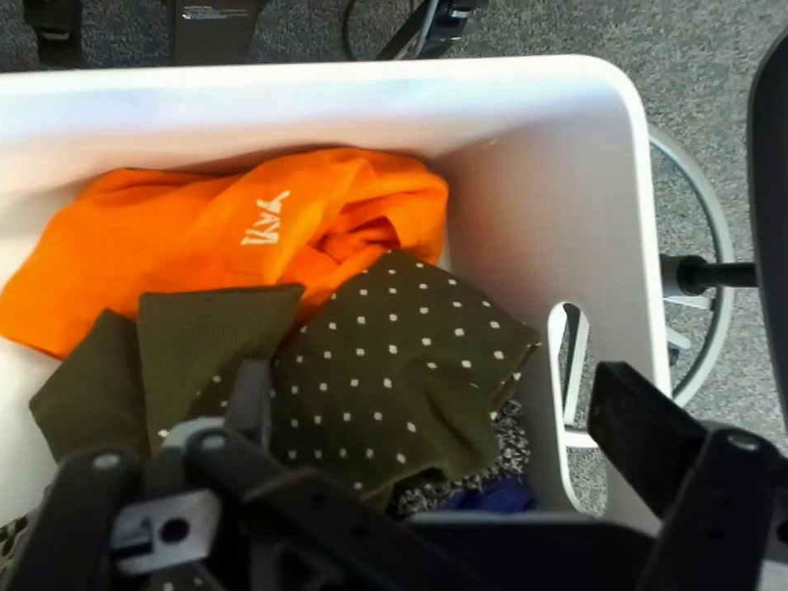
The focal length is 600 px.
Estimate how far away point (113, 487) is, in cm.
10.0
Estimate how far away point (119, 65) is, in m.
0.96
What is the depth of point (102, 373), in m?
0.28
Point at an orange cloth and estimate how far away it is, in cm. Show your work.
Pixel: (177, 237)
Edge pixels: (9, 279), (447, 196)
Size in pixels = √((447 − 9)² + (279 − 196)²) = 446 px
Physical size ≈ 22.2 cm
Depth = focal length × physical size / size in pixels = 600 × 22.2 / 446 = 29.9 cm
